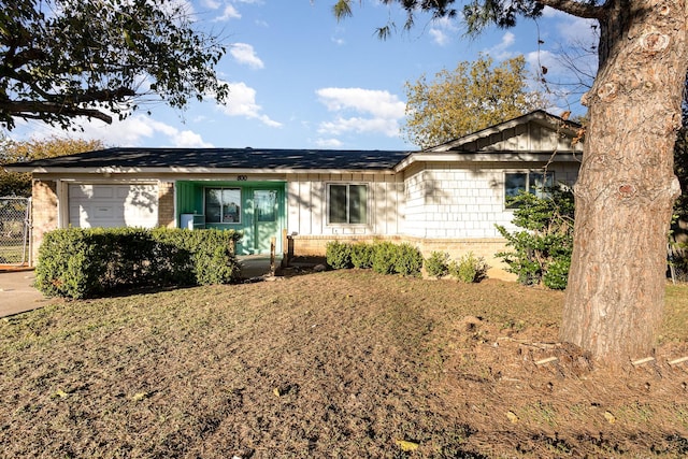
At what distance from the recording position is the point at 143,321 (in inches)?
205

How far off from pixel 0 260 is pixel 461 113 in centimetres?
2723

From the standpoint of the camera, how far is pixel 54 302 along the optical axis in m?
6.33

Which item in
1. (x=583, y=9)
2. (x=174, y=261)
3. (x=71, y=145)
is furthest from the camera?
(x=71, y=145)

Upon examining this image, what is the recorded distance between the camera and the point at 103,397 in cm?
302

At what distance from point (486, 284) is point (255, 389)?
6.91m

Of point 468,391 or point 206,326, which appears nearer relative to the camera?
point 468,391

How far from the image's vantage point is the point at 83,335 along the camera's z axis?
15.1 ft

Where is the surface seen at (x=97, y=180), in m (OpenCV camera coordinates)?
(-7.73, -1.55, 11.35)

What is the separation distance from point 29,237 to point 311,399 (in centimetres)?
1282

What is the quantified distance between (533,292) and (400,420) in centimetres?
601

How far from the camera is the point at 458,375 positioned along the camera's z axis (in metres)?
3.48

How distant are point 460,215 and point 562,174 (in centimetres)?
303

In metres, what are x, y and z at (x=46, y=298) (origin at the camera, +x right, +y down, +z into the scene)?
(-5.39, 1.25, 6.57)

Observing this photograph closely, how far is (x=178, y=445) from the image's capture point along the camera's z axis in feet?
7.78

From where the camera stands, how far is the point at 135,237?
7.41 metres

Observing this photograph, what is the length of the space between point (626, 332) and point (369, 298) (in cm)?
415

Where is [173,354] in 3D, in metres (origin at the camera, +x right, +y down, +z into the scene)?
(-1.87, 1.37, 3.99)

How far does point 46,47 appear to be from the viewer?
29.1ft

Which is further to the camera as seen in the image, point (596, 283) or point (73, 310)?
point (73, 310)

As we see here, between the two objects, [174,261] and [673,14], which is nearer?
[673,14]

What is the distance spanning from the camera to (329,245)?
34.7 ft

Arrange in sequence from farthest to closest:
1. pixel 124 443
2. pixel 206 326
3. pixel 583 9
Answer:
1. pixel 206 326
2. pixel 583 9
3. pixel 124 443
